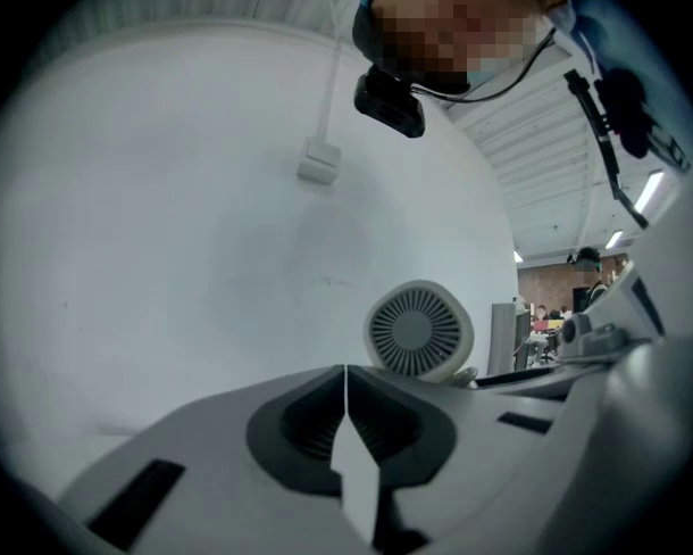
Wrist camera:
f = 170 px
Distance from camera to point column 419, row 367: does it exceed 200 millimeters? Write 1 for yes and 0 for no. 0
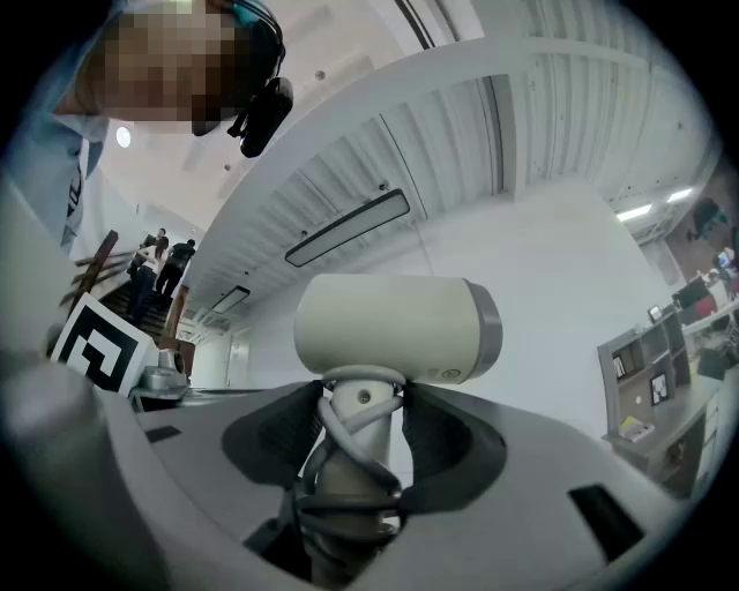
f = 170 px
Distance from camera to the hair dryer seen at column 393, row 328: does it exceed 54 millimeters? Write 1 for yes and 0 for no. 1
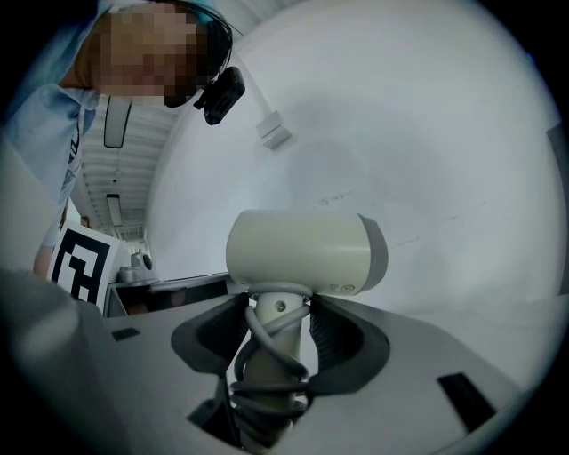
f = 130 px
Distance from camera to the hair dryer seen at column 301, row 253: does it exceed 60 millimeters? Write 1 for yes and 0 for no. 1
